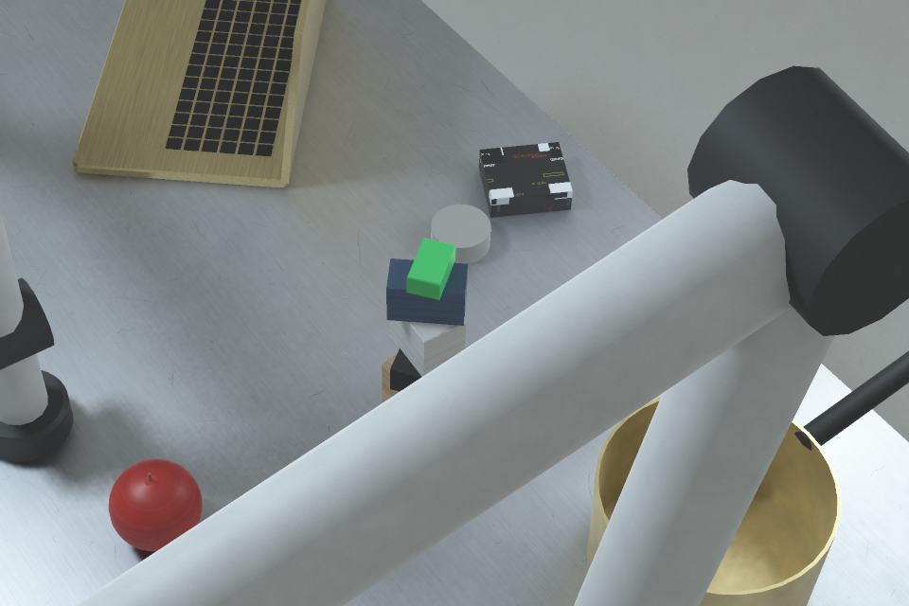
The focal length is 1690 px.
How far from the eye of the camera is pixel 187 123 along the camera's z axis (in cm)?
178.6

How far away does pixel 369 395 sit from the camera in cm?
157.2

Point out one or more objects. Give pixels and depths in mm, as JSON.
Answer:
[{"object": "block", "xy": [423, 305], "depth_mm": 1434}, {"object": "cylinder", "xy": [463, 231], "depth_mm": 1676}]

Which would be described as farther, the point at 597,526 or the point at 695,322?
the point at 597,526

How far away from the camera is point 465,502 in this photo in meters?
0.806

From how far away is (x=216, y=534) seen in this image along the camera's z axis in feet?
2.625

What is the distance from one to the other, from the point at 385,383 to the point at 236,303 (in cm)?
19.5

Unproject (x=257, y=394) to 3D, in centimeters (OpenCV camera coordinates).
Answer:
(-18.3, 8.5, 157.0)

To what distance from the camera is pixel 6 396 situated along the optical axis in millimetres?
1466

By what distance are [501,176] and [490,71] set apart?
0.637ft

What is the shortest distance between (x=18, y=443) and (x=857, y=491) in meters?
0.747

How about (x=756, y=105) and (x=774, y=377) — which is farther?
(x=774, y=377)

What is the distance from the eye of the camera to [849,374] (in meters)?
2.630

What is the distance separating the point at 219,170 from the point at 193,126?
0.073 metres

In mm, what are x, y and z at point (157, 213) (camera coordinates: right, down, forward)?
(-302, -91, 1717)

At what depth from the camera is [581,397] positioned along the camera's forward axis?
2.638 ft

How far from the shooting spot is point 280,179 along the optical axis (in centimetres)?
173.6

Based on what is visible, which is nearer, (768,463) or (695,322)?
(695,322)
